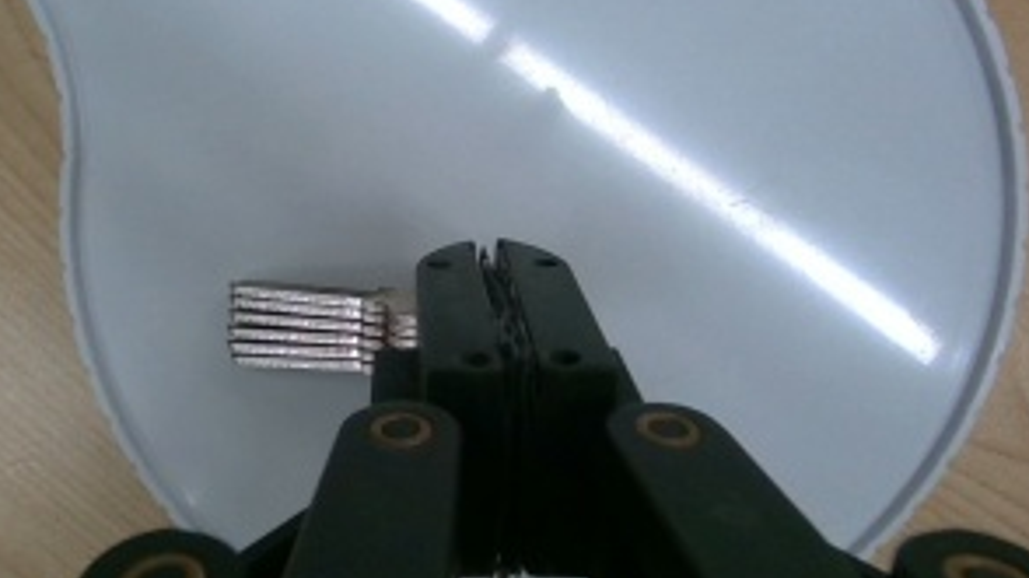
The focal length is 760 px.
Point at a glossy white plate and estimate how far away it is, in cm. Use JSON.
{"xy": [631, 57], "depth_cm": 13.6}
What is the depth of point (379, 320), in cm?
13.8
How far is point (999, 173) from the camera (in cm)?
13.2
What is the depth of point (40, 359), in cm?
15.6
